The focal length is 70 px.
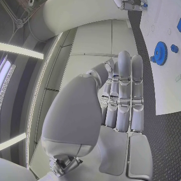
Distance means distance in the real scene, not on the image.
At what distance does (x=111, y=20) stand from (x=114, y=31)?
1.188ft

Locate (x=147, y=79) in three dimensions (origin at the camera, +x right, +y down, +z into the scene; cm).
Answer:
(28.2, -4.2, 26.7)

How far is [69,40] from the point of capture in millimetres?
1975

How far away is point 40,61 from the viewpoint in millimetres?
1376

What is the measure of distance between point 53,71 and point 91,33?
1.412m

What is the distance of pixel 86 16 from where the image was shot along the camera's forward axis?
1.131 meters

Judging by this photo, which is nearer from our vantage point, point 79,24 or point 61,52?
point 79,24

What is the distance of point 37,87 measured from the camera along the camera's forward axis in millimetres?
1306

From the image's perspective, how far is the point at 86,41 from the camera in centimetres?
145.6

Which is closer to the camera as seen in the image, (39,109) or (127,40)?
(127,40)

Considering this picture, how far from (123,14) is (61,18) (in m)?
1.361

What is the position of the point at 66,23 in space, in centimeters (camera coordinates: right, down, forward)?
(-58.9, -125.7, 125.8)

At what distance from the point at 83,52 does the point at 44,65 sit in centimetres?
99.1

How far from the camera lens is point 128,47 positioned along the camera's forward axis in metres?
1.183

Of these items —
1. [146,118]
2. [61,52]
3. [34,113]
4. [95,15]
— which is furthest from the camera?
[61,52]

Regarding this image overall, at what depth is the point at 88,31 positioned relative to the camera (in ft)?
4.928

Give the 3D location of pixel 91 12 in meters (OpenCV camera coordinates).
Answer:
(0.004, -1.290, 1.046)

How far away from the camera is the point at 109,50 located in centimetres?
128.3

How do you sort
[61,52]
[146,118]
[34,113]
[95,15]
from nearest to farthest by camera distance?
[146,118], [95,15], [34,113], [61,52]

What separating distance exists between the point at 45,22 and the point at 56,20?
289mm

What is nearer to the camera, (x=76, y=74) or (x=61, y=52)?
(x=76, y=74)

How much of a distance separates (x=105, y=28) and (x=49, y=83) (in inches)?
78.92

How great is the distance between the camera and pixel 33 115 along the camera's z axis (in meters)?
1.444
